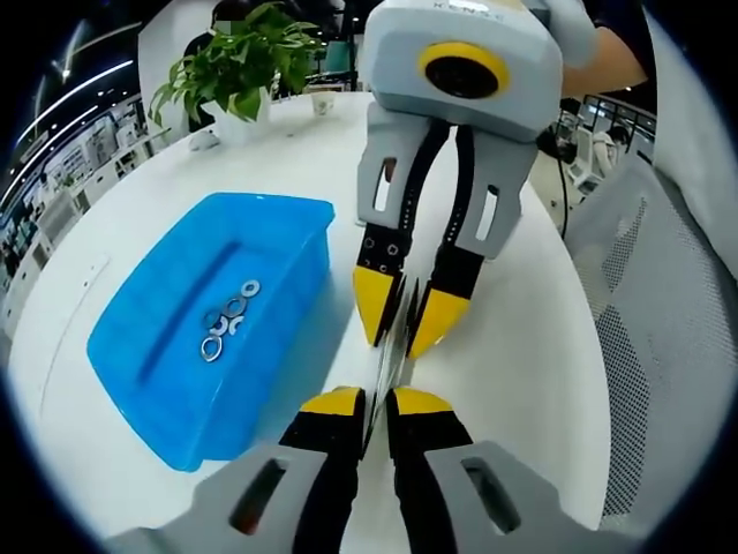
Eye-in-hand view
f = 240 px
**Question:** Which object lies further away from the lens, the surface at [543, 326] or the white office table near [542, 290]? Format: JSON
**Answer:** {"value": "white office table near [542, 290]"}

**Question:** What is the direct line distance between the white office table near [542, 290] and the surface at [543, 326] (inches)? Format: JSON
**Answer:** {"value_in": 1.6}

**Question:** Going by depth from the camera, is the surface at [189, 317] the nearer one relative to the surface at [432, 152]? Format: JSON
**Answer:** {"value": false}

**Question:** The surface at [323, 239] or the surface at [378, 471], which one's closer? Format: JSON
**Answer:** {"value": "surface at [378, 471]"}

